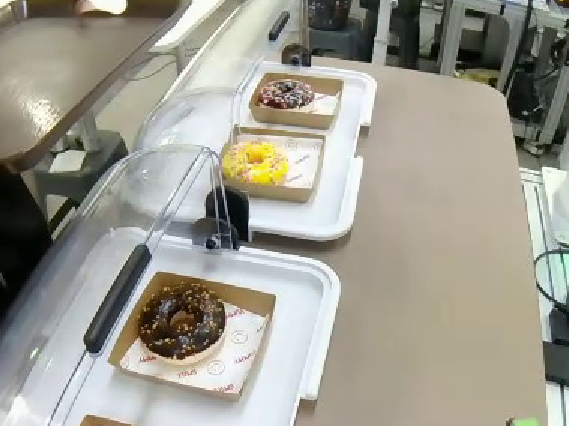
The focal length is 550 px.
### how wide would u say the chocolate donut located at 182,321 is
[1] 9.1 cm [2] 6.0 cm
1

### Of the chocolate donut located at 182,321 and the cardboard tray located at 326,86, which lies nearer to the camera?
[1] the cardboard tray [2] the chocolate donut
2

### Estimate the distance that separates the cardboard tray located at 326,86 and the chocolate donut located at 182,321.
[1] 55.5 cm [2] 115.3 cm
1

